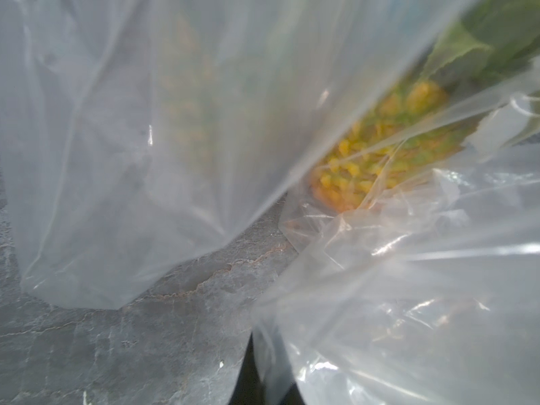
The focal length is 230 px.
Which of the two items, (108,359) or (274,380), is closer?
(274,380)

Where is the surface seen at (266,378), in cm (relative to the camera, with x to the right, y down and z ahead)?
(-0.1, 4.7, 6.4)

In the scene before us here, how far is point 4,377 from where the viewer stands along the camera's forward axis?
126mm

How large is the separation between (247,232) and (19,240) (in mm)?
160

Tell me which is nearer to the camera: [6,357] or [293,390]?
[293,390]

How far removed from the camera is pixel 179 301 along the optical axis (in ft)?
0.55

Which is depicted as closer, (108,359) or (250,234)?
(108,359)

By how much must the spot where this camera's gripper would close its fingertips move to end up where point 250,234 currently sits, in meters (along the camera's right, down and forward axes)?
(-0.015, -0.024, 0.107)

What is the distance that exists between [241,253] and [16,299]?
149 mm

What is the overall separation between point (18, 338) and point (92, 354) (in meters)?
0.04

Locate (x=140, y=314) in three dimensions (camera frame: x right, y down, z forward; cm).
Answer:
(-9.1, 7.4, 15.6)

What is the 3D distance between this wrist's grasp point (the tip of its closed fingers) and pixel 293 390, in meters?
0.04

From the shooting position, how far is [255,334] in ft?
0.27

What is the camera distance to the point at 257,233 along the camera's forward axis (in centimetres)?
20.3

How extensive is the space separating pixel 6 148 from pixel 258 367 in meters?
0.23

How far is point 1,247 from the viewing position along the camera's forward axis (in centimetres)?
14.6

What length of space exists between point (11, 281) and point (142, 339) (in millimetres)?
90

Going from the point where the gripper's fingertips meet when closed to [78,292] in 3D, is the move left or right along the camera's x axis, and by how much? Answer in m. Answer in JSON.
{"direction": "left", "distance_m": 0.128}

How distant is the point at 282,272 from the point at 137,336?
0.380ft

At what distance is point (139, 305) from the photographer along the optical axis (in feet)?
0.52

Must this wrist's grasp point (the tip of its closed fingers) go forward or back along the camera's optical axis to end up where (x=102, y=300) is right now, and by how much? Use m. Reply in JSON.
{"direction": "forward", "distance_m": 0.058}

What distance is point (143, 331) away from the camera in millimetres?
153

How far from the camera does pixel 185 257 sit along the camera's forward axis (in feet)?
0.59

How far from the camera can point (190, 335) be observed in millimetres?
161

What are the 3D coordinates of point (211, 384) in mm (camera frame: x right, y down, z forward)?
(-41, 118, 154)
